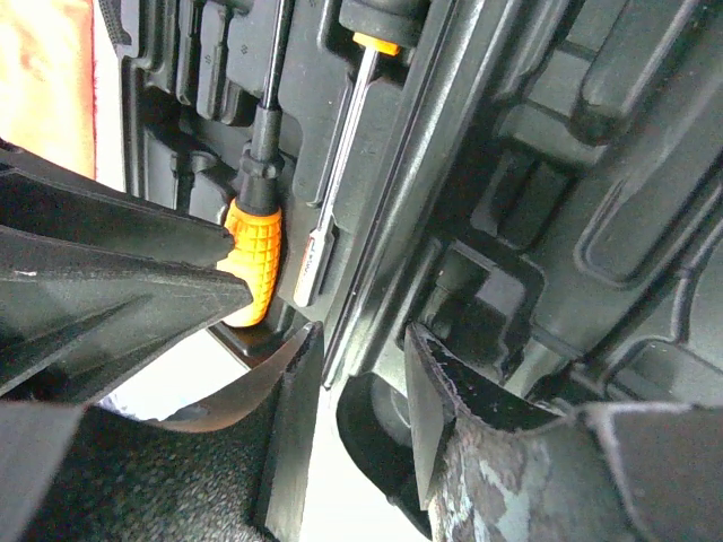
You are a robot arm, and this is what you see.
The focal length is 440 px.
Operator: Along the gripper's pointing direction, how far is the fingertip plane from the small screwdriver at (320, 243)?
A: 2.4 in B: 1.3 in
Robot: B
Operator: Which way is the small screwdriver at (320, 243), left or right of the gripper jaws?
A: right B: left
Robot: B
